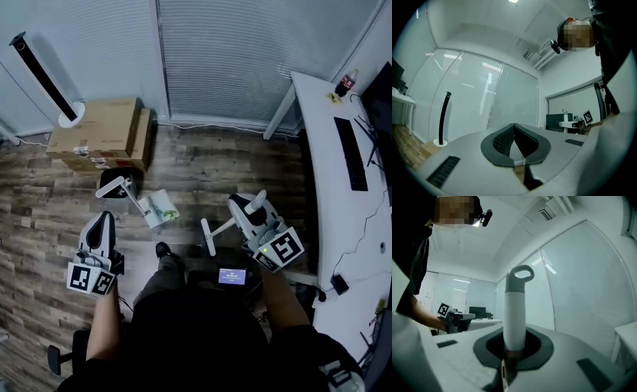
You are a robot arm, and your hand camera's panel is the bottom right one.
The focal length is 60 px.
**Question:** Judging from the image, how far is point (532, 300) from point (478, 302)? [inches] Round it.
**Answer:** The distance is about 76 in.

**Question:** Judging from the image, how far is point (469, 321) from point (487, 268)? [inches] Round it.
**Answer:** The distance is about 110 in.

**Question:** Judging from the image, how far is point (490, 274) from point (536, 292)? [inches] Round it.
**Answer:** The distance is about 88 in.

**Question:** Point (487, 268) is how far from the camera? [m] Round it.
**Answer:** About 2.57 m from the camera.

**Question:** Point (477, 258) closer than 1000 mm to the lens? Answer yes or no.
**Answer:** no

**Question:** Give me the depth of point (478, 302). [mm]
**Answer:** Around 2186 mm.

